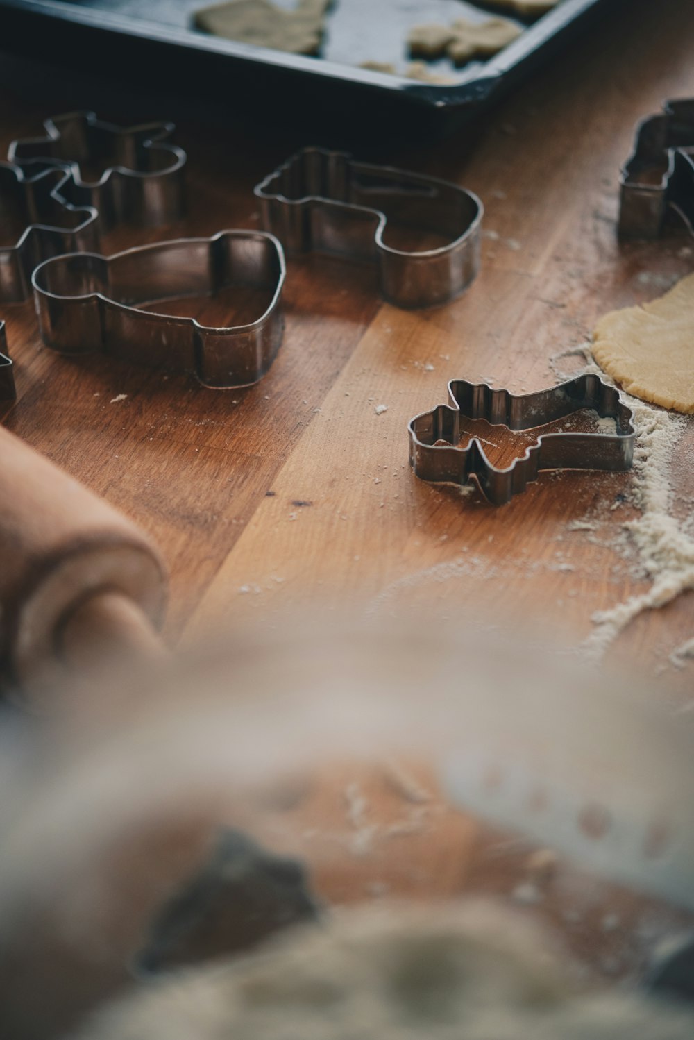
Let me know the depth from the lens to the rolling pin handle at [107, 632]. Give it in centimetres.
39.2 cm, roughly.
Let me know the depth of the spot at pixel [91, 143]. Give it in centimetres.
64.2 cm, roughly.
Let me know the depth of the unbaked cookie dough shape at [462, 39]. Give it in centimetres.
65.7 cm, roughly.
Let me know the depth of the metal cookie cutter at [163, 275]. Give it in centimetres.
56.4 cm, roughly.
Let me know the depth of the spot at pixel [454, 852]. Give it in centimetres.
35.5 cm, roughly.
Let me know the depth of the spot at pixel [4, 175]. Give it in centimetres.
59.3 cm, roughly.
